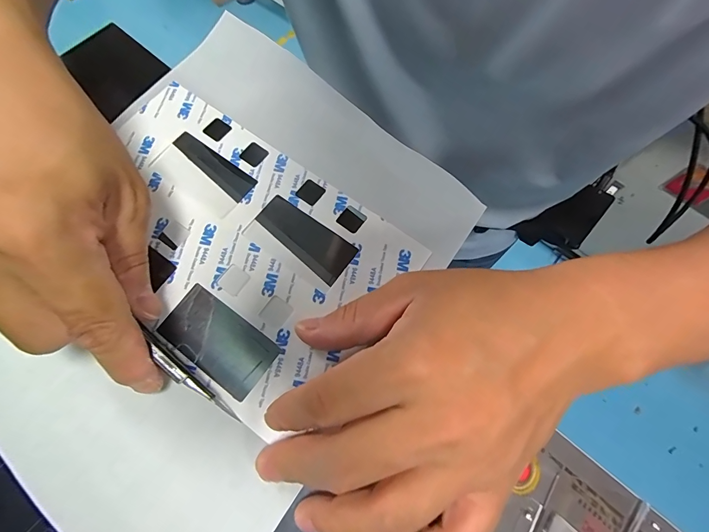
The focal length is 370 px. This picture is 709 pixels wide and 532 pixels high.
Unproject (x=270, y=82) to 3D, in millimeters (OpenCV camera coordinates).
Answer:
(-55, -120, 239)

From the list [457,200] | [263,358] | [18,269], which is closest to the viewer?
[18,269]

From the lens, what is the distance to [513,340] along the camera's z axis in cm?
13.4

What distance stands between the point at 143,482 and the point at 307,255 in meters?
0.13

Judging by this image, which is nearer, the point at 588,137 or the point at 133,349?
the point at 133,349

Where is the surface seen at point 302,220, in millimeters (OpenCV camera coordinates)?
(-30, -26, 209)

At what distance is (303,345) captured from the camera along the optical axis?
7.32 inches

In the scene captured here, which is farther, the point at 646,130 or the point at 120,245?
the point at 646,130

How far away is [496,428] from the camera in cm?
12.7

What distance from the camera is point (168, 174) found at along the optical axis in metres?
0.22

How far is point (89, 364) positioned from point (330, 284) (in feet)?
0.41

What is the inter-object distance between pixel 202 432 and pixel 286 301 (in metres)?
0.07

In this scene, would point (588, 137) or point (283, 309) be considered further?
point (588, 137)

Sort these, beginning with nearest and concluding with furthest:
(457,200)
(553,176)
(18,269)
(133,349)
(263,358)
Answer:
(18,269), (133,349), (263,358), (457,200), (553,176)

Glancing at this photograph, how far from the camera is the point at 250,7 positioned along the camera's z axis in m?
1.89

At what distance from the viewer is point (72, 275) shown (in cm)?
13.4

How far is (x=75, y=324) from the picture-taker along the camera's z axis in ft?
0.46

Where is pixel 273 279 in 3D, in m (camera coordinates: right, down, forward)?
(-0.044, 0.007, 0.197)

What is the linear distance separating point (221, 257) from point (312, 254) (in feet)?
0.16

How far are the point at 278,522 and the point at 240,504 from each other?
0.02 meters

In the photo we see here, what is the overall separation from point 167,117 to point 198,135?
0.98 inches

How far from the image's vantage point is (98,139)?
150mm

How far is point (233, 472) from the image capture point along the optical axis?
167mm
